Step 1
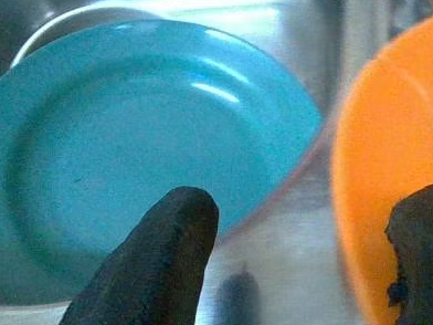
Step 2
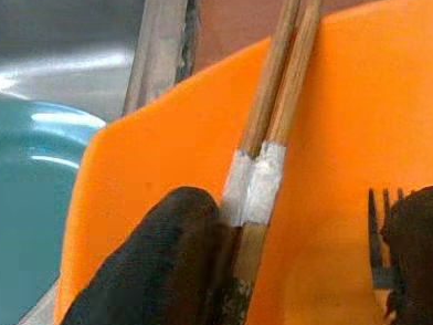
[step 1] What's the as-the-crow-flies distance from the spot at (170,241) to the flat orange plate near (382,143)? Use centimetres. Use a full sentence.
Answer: The distance from the spot at (170,241) to the flat orange plate near (382,143) is 6.7 centimeters.
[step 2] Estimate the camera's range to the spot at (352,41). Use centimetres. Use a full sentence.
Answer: The camera sees the spot at (352,41) at a depth of 15.5 centimeters.
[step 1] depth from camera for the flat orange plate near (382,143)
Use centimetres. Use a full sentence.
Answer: The scene depth at the flat orange plate near (382,143) is 11.7 centimeters.
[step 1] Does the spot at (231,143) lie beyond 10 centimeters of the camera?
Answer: yes
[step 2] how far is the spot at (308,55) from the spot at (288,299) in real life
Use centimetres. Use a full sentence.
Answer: The 3D distance between the spot at (288,299) and the spot at (308,55) comes to 9.1 centimeters.
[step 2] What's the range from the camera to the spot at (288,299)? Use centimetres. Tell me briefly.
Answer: The spot at (288,299) is at a depth of 16.8 centimeters.
